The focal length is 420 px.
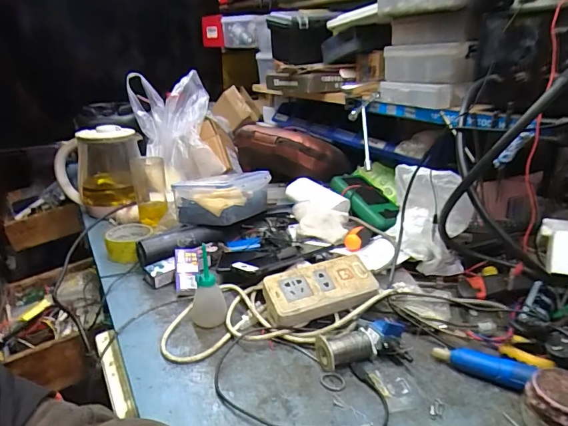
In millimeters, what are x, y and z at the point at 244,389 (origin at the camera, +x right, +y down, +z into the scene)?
(-45, 200, 475)

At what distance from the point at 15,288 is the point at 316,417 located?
0.855 meters

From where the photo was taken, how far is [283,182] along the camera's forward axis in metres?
1.038

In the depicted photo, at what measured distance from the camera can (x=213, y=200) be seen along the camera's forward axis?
2.608ft

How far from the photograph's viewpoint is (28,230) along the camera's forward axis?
4.497 ft

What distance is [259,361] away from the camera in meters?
0.522

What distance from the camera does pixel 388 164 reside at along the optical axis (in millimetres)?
973

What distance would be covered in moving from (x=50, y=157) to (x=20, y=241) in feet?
1.297

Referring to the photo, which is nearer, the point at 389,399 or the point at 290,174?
the point at 389,399

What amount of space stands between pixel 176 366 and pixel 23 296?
25.33 inches

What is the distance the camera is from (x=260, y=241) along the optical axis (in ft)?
2.561

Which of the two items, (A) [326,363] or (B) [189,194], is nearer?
(A) [326,363]

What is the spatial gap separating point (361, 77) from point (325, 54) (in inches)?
4.13

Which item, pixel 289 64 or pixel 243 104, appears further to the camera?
pixel 243 104

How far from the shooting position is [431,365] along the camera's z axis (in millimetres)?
507

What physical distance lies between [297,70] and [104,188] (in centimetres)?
54.4

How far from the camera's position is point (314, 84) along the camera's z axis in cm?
98.3

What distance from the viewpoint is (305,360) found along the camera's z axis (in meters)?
0.518

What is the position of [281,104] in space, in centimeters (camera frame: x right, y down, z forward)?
(-1.0, -35.9, 138.9)

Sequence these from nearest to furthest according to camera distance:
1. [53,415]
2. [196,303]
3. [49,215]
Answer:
[53,415]
[196,303]
[49,215]

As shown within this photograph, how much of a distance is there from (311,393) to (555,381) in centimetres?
24.1

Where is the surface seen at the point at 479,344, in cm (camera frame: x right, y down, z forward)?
(24.6, 16.6, 53.0)

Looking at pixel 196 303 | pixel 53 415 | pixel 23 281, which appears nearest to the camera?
pixel 53 415
